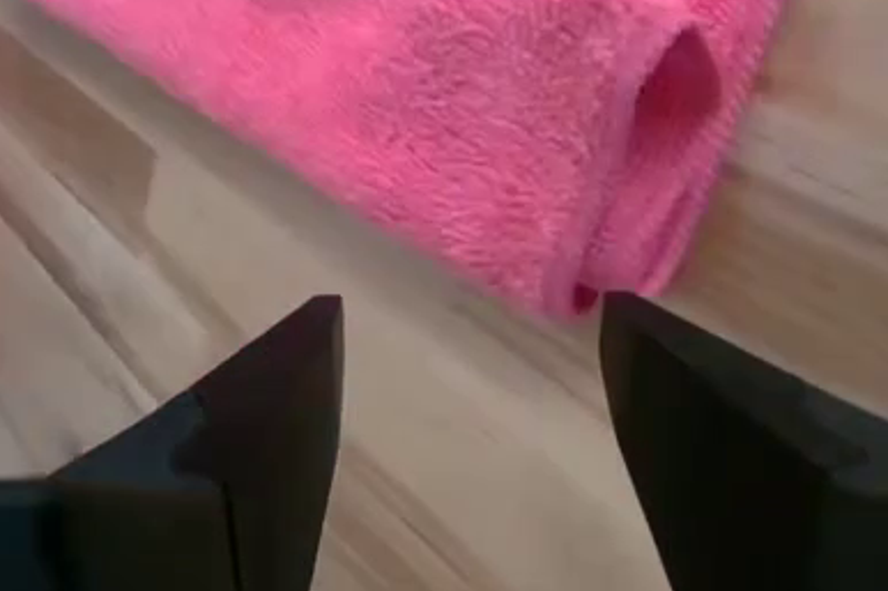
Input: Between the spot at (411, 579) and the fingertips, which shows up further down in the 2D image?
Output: the spot at (411, 579)
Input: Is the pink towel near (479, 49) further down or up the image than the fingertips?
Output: up
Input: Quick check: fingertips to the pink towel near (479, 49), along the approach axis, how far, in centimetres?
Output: 5.5
